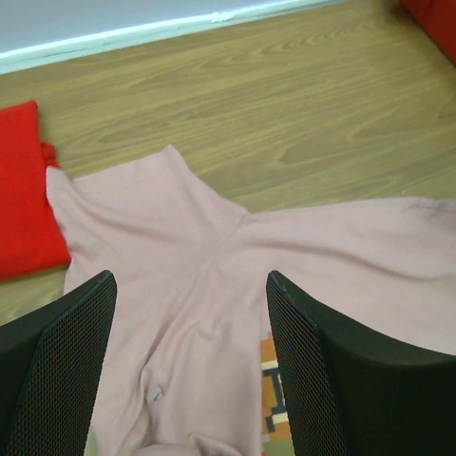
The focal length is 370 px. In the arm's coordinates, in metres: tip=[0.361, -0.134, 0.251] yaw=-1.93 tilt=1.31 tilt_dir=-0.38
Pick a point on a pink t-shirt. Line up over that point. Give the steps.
Pink t-shirt: pixel (409, 266)
Spot straight below the gripper: (181, 352)
Offset right in the picture ≈ 0.254 m
Offset up in the picture ≈ 0.091 m
Picture right, in the arm's axes = (cos(yaw), sin(yaw)) = (cos(-1.93), sin(-1.93)) = (-0.352, -0.936)
Picture up, in the arm's axes = (-sin(yaw), cos(yaw)) = (0.936, -0.352)
Move = offset right × picture right + offset up × picture up = 0.254 × (-0.352, -0.936) + 0.091 × (0.936, -0.352) = (-0.004, -0.270) m
Target = tip + move = (0.361, -0.134) + (-0.004, -0.270) = (0.357, -0.404) m
Distance to move = √((-0.004)² + (-0.270)²) = 0.270 m
Lined up to begin with (within 0.02 m)? 0.270 ≥ 0.02, so no
